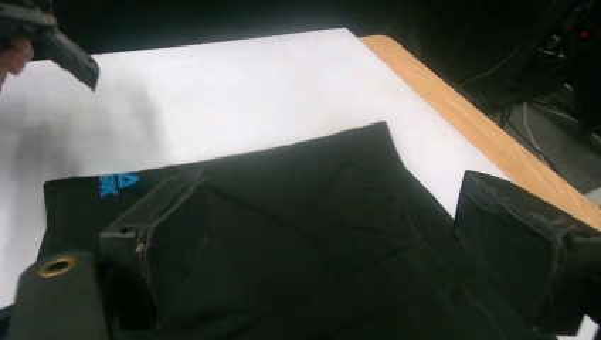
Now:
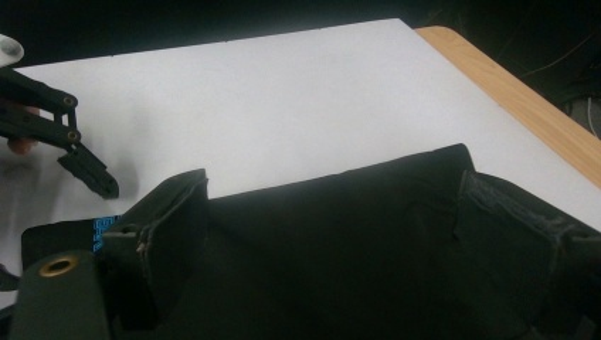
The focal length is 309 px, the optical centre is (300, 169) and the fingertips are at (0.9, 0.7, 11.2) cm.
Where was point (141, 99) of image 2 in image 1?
[128, 90]
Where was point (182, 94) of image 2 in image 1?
[163, 86]
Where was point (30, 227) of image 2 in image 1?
[48, 180]
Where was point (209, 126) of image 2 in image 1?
[186, 111]
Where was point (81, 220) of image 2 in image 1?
[88, 176]
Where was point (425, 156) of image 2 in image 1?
[356, 131]
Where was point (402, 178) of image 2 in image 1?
[338, 147]
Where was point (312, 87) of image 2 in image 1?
[270, 81]
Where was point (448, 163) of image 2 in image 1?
[374, 136]
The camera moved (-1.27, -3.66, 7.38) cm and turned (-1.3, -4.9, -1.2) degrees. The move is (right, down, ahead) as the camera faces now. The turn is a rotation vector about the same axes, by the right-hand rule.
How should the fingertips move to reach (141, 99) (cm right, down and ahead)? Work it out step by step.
Same point in image 1: (128, 90)
Lens distortion: small
With the camera's turn undone = (128, 90) rotated by (1.3, 4.9, 1.2) degrees = (162, 83)
Shift in x = 162 − 141 = 21 px
Pixels from centre = 162 − 300 = -138 px
Depth = (focal length × move right − pixels from centre × move ahead) ÷ shift = (309 × (-1.27) − (-138) × 7.38) ÷ 21 = (-392.43 − (-1018.44)) ÷ 21 = 626.01 ÷ 21 = 29.8 cm
Right of the camera = (x − centre x) × depth ÷ focal length = (141 − 300) × 29.8 ÷ 309 = -15.3 cm
Down from the camera = (y − centre y) × depth ÷ focal length = (99 − 169) × 29.8 ÷ 309 = -6.8 cm
From the fingertips = (right, down, depth) − fingertips = (-15.3, -6.8, 29.8) − (0.9, 0.7, 11.2) = (-16.2, -7.5, 18.6) cm
If I closed now, would that point be between the fingertips? no
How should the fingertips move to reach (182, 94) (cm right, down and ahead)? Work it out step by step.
Same point in image 1: (163, 86)
Lens distortion: small
With the camera's turn undone = (163, 86) rotated by (1.3, 4.9, 1.2) degrees = (195, 79)
Shift in y = 79 − 94 = -15 px
Pixels from centre = 79 − 169 = -90 px
Depth = (focal length × move down − pixels from centre × move ahead) ÷ shift = (309 × (-3.66) − (-90) × 7.38) ÷ (-15) = (-1130.94 − (-664.2)) ÷ (-15) = -466.74 ÷ (-15) = 31.1 cm
Right of the camera = (x − centre x) × depth ÷ focal length = (182 − 300) × 31.1 ÷ 309 = -11.9 cm
Down from the camera = (y − centre y) × depth ÷ focal length = (94 − 169) × 31.1 ÷ 309 = -7.5 cm
From the fingertips = (right, down, depth) − fingertips = (-11.9, -7.5, 31.1) − (0.9, 0.7, 11.2) = (-12.8, -8.2, 19.9) cm
If I closed now, would that point be between the fingertips? no
